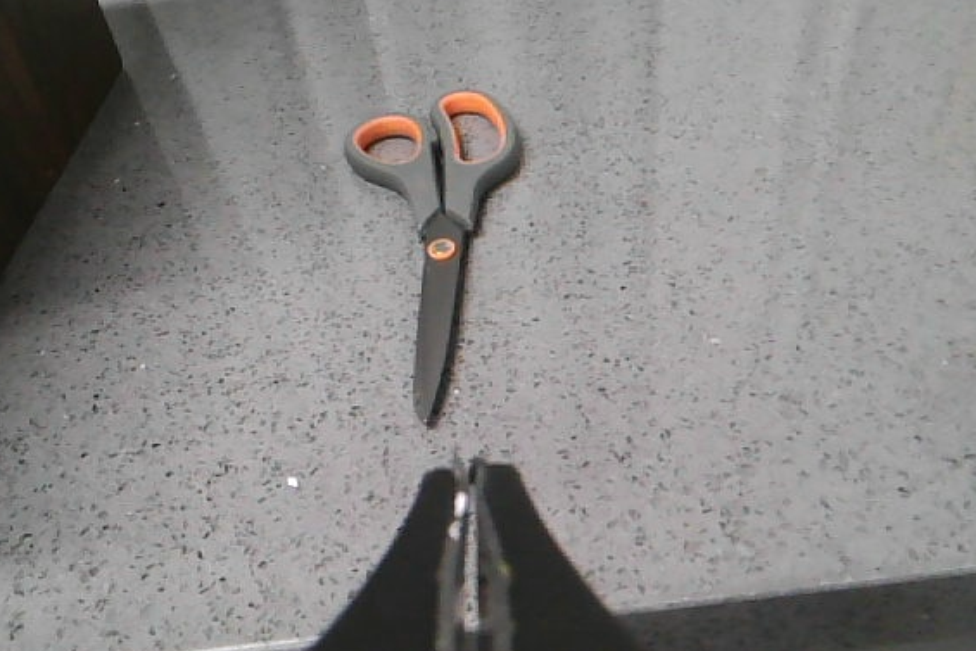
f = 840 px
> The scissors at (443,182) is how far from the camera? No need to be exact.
36 cm
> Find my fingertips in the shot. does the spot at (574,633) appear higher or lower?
lower
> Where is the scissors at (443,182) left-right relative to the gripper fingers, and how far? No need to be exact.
1 cm to the left
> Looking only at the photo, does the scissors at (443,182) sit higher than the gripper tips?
yes
